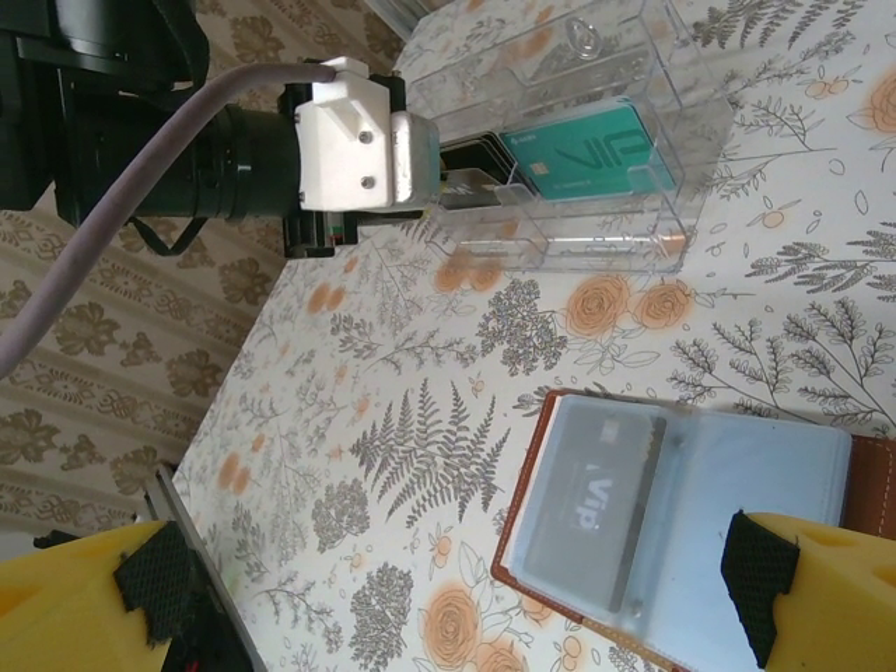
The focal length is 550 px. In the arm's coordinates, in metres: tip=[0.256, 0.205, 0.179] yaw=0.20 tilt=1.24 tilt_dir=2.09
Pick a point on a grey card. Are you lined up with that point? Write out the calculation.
Grey card: pixel (595, 497)
Where the gripper would land if it went straight down: (782, 653)
Error right in the picture ≈ -0.054 m
Error up in the picture ≈ 0.067 m
Picture right, in the arm's axes = (cos(yaw), sin(yaw)) = (cos(0.20), sin(0.20)) = (0.980, 0.199)
Picture up, in the arm's axes = (-sin(yaw), cos(yaw)) = (-0.199, 0.980)
Move = error right × picture right + error up × picture up = -0.054 × (0.980, 0.199) + 0.067 × (-0.199, 0.980) = (-0.066, 0.055) m
Goal = tip + move = (0.256, 0.205) + (-0.066, 0.055) = (0.190, 0.260) m
Distance to move = √((-0.066)² + 0.055²) = 0.086 m
Lined up (within 0.02 m)? 0.086 ≥ 0.02, so no
